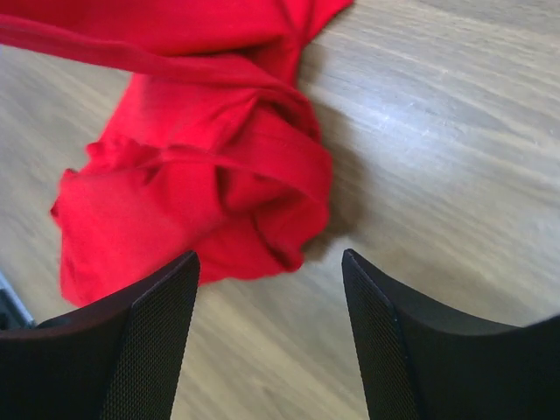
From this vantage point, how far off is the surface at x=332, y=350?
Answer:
0.21 m.
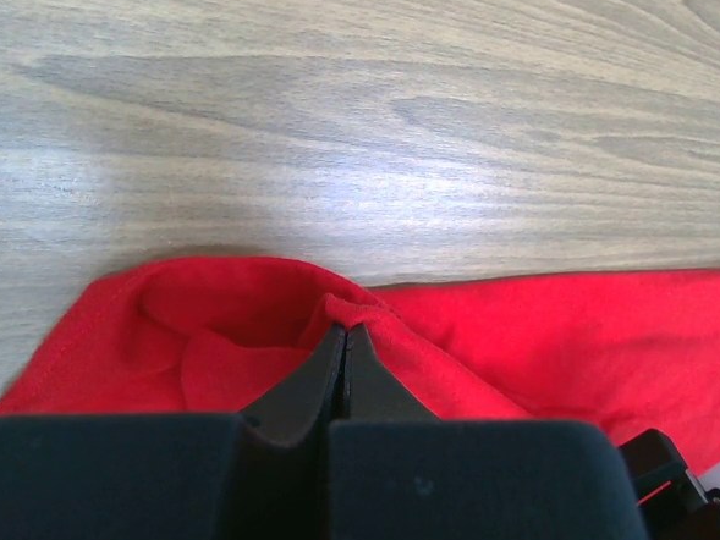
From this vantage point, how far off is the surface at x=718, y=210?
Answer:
0.29 m.
